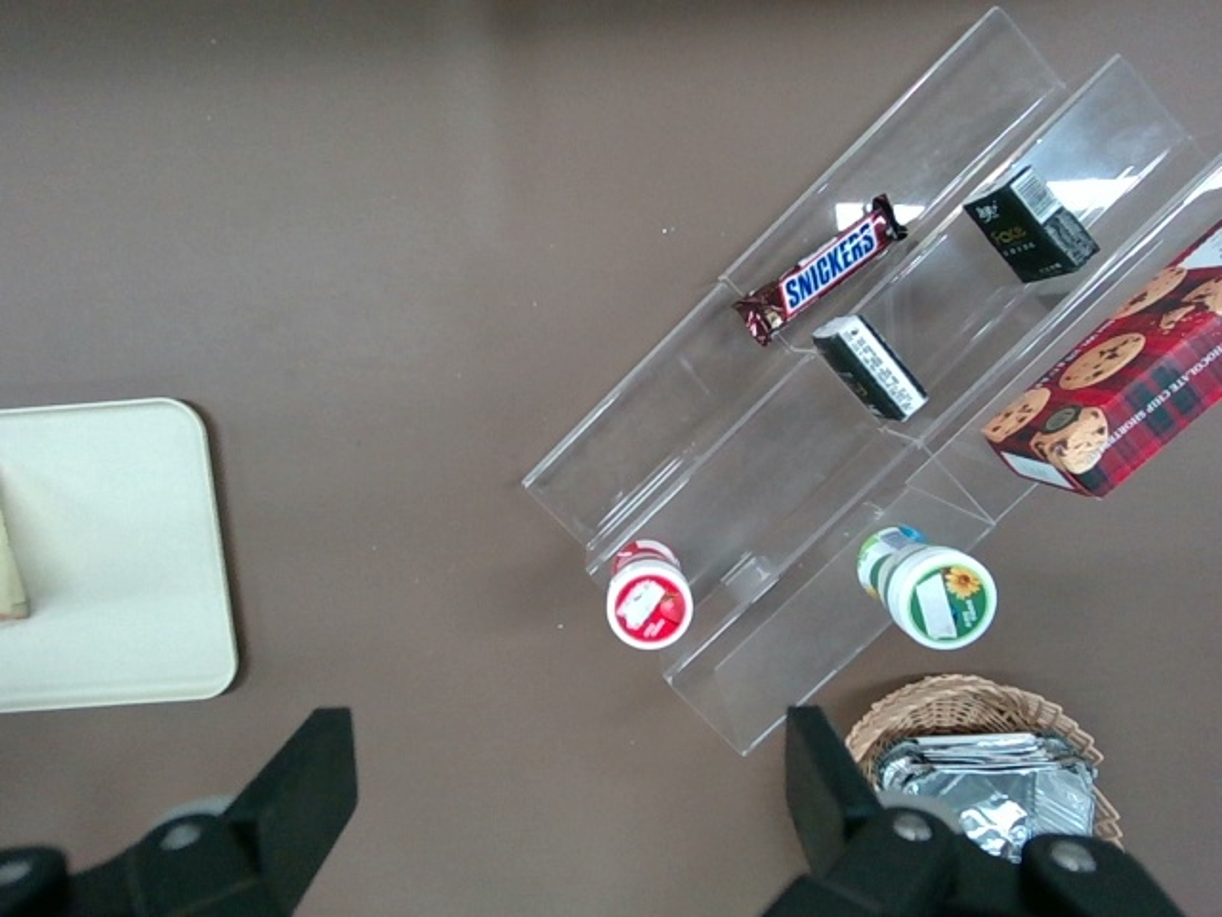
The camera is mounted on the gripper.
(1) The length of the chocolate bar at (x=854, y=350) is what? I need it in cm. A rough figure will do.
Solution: My estimate is 8 cm.
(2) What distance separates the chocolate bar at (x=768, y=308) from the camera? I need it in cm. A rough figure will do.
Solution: Somewhere near 53 cm.
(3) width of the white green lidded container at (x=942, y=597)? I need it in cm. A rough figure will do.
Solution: Approximately 5 cm.
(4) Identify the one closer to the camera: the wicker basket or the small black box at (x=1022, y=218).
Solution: The small black box, it seems.
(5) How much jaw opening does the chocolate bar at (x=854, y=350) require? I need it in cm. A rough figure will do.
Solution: 4 cm or so.
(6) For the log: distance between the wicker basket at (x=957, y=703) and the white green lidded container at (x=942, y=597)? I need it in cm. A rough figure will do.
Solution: About 30 cm, straight-line.
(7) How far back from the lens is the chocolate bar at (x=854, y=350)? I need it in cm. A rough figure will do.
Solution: 46 cm or so.
